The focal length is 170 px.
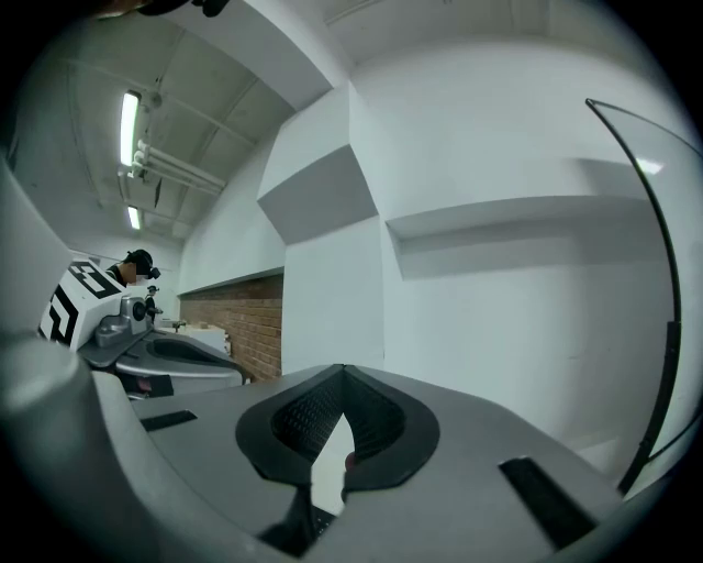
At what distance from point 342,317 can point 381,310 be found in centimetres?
12.1

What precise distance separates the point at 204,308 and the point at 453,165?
2.661 metres

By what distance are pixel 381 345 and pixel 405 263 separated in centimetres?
30.5

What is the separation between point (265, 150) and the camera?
3.857 feet

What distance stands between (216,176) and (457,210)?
2912mm

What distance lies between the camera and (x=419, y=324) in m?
0.510

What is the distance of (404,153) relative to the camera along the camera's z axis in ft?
1.445

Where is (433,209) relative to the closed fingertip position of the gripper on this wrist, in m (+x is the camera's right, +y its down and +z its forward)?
(0.224, -0.242, 0.275)

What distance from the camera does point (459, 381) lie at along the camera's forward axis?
0.413 m

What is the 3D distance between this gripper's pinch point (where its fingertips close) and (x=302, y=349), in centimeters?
48.5

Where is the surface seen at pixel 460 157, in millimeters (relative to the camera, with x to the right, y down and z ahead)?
(312, -350, 347)

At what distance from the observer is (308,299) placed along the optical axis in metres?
0.546

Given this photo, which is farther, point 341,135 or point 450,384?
point 450,384

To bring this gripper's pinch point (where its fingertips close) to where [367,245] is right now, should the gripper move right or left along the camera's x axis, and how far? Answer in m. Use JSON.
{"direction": "right", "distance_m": 0.057}

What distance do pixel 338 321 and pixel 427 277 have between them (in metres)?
0.320

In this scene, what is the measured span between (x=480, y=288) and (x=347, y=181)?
49.3 cm

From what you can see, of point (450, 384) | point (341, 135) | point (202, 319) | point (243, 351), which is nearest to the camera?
point (341, 135)

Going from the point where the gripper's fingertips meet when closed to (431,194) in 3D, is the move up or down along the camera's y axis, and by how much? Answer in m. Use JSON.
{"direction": "up", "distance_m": 0.290}

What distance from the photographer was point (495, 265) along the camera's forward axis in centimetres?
40.5

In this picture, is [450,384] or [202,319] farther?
[202,319]

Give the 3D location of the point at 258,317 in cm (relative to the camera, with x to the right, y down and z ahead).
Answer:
(-61.2, 23.4, 103.1)

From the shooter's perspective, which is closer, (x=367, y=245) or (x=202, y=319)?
(x=367, y=245)

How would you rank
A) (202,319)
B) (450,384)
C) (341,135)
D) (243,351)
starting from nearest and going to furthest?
1. (341,135)
2. (450,384)
3. (243,351)
4. (202,319)

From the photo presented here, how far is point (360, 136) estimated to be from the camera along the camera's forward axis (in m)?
0.411

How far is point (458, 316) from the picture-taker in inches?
17.71

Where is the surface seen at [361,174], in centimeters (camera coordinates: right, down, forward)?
(3.3, -27.8, 38.1)

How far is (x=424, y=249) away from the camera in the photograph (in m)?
0.532
